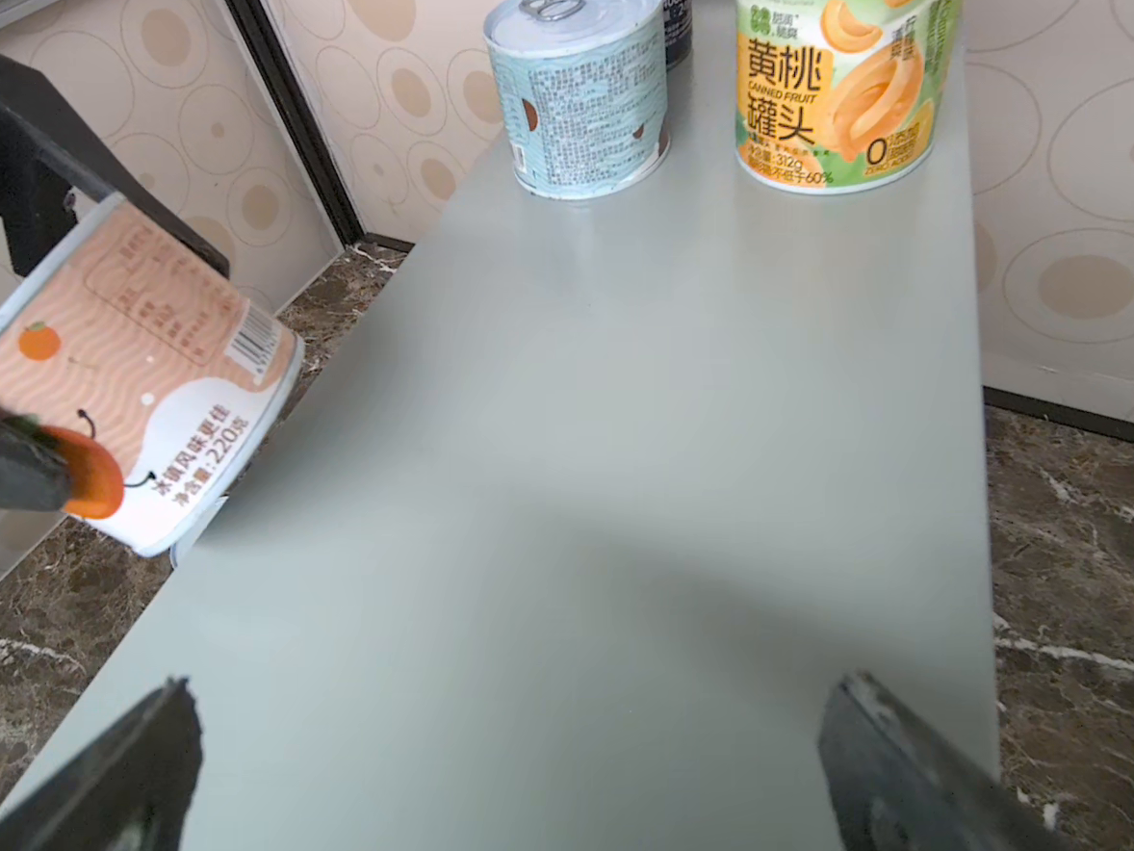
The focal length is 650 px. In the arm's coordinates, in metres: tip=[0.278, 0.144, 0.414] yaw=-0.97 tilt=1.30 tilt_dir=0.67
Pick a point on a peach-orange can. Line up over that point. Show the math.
Peach-orange can: pixel (149, 363)
Spot straight below the gripper: (567, 818)
Error right in the image ≈ -0.089 m
Error up in the image ≈ 0.079 m
Image right, in the arm's axes = (cos(yaw), sin(yaw)) = (cos(-0.97), sin(-0.97)) = (0.565, -0.825)
Image up, in the arm's axes = (-sin(yaw), cos(yaw)) = (0.825, 0.565)
Move = error right * image right + error up * image up = -0.089 * (0.565, -0.825) + 0.079 * (0.825, 0.565) = (0.015, 0.118) m
Target = tip + move = (0.278, 0.144) + (0.015, 0.118) = (0.293, 0.262) m
Length of the move = sqrt(0.015^2 + 0.118^2) = 0.119 m
Already lined up (within 0.02 m)? 0.119 >= 0.02, so no
